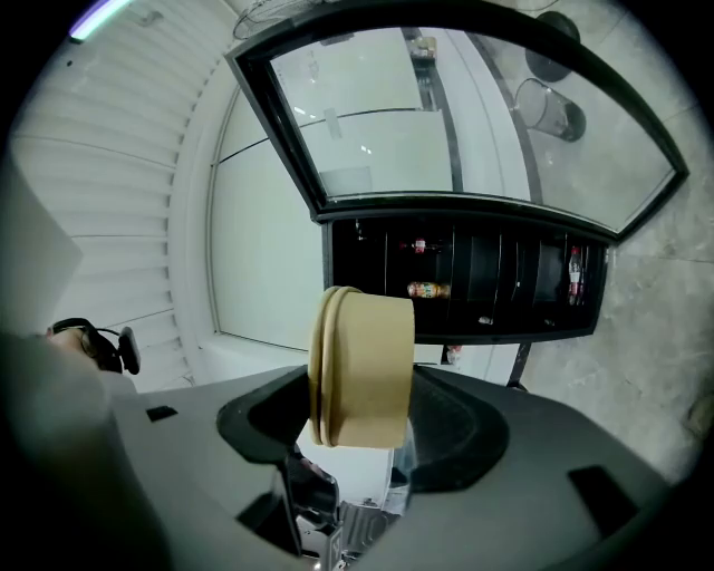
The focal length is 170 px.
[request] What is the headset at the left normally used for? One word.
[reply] Listening
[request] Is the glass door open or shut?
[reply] Wide open
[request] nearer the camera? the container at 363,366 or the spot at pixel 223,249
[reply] The container at 363,366.
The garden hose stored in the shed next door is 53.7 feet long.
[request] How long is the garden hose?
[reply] The garden hose is 53.7 feet long.
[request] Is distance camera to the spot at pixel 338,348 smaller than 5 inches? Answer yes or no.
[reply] Yes.
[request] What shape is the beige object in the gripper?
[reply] It is roughly cylindrical, like a cup or tub, with a ridged rim.
